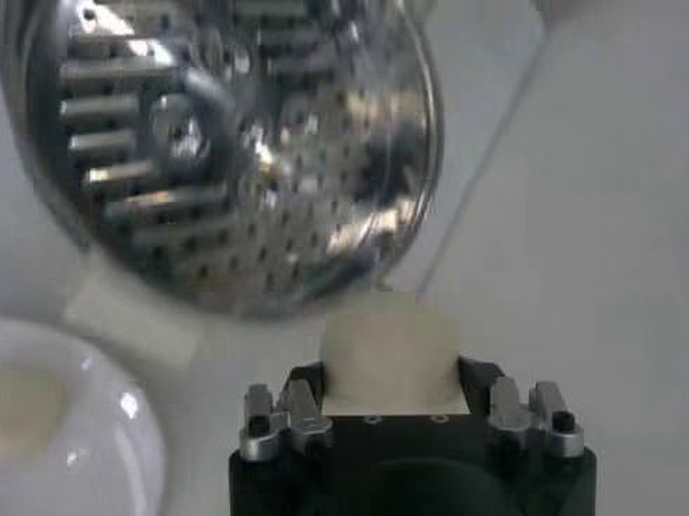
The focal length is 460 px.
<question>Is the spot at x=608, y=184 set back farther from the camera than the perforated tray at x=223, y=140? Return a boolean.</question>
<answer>true</answer>
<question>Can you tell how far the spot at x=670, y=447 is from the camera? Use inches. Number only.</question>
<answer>13.7</answer>
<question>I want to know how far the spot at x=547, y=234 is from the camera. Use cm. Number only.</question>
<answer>55.8</answer>
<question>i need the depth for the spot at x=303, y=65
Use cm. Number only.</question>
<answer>40.4</answer>
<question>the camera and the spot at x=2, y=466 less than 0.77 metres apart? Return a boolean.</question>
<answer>true</answer>
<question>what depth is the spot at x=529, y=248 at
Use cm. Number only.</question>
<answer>56.6</answer>
